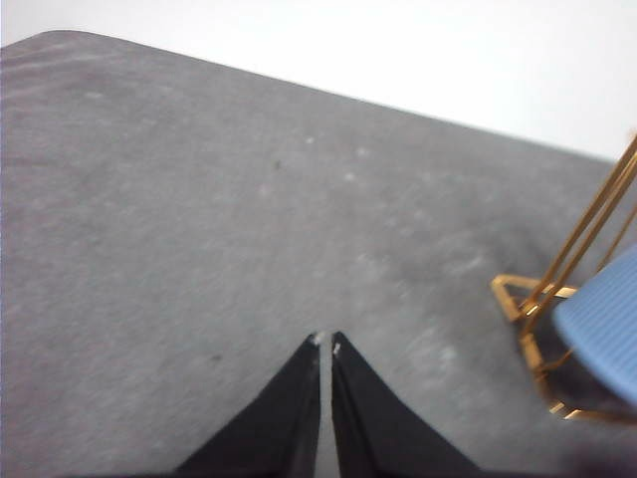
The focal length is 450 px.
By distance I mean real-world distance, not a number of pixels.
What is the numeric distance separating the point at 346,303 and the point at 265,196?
14.5cm

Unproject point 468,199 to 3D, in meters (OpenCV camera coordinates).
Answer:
(0.162, -0.045, 0.515)

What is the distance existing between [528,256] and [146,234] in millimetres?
347

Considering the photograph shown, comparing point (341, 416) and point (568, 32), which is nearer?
point (341, 416)

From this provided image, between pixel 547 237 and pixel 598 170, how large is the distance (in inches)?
12.25

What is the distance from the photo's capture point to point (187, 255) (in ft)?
1.078

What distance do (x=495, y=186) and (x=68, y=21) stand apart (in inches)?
25.93

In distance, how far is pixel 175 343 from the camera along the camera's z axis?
0.265 m

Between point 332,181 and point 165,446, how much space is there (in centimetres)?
31.5

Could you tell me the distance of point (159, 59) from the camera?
651mm

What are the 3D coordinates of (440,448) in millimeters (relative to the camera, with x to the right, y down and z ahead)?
(18, 33, 72)

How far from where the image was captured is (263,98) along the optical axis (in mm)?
622

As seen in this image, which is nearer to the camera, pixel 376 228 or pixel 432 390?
pixel 432 390

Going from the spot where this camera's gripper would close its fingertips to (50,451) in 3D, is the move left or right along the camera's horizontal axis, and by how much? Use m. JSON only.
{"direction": "left", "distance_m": 0.124}

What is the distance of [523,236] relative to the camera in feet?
1.551

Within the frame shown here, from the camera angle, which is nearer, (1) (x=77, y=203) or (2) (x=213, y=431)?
(2) (x=213, y=431)

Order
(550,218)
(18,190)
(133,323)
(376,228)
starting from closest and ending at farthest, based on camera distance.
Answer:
(133,323), (18,190), (376,228), (550,218)

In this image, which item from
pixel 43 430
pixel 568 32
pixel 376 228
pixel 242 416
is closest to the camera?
pixel 242 416

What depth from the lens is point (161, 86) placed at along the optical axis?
1.877 ft

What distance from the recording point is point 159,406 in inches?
9.12

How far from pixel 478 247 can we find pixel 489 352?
0.452 feet

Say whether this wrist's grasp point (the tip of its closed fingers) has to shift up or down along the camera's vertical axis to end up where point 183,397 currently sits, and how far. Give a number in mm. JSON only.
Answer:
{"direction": "down", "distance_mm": 53}

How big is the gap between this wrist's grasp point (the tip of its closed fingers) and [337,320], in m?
0.190

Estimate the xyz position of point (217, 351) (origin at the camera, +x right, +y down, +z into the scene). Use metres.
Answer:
(-0.064, 0.066, 0.267)

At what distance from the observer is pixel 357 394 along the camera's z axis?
0.291 feet

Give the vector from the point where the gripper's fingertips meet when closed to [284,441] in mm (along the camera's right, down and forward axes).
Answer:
(-8, 4, -48)

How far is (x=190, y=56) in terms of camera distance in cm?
69.6
